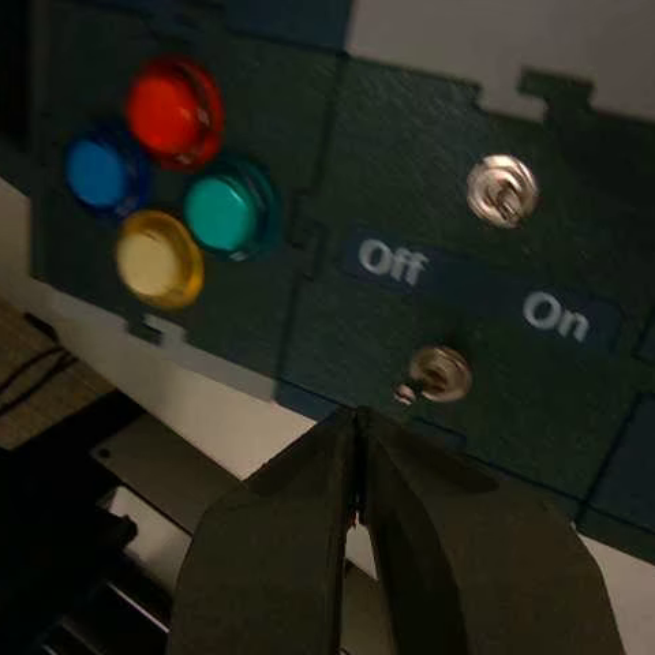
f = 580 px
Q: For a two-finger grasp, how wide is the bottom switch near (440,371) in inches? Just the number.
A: 0.7
